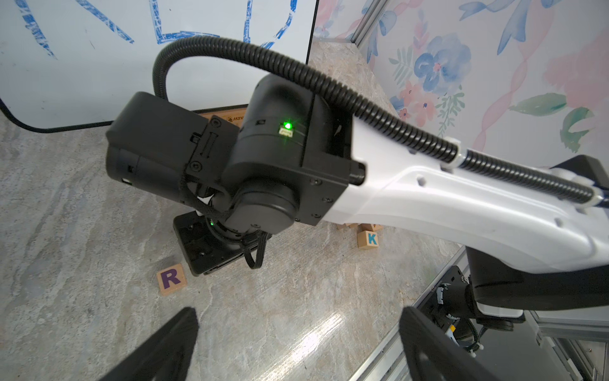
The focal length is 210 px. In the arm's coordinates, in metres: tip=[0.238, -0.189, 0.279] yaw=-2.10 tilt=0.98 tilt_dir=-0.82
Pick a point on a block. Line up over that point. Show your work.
Block: at (170, 277)
Where the gripper would land: (228, 307)
Offset right in the image ≈ -0.083 m
Offset up in the image ≈ 0.034 m
Image right, in the arm's axes = (cos(yaw), sin(yaw)) = (cos(-2.10), sin(-2.10)) = (-0.505, -0.863)
Image up, in the arm's axes = (-sin(yaw), cos(yaw)) = (0.863, -0.505)
Move = offset right × image right + offset up × image up = -0.083 × (-0.505, -0.863) + 0.034 × (0.863, -0.505) = (0.071, 0.054) m
Goal = tip + move = (0.238, -0.189) + (0.071, 0.054) = (0.309, -0.135) m
Length of the move = √(0.071² + 0.054²) = 0.089 m
Lined up before moving (within 0.02 m)? 0.089 ≥ 0.02, so no
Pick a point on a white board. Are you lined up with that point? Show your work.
White board: at (79, 49)
Where the gripper would land: (228, 307)
Offset right in the image ≈ -0.210 m
Offset up in the image ≈ 0.242 m
Image right, in the arm's axes = (cos(yaw), sin(yaw)) = (cos(-2.10), sin(-2.10)) = (-0.505, -0.863)
Image up, in the arm's axes = (-sin(yaw), cos(yaw)) = (0.863, -0.505)
Move = offset right × image right + offset up × image up = -0.210 × (-0.505, -0.863) + 0.242 × (0.863, -0.505) = (0.315, 0.059) m
Goal = tip + move = (0.238, -0.189) + (0.315, 0.059) = (0.553, -0.130) m
Length of the move = √(0.315² + 0.059²) = 0.320 m
Lined up (within 0.02 m)? 0.320 ≥ 0.02, so no
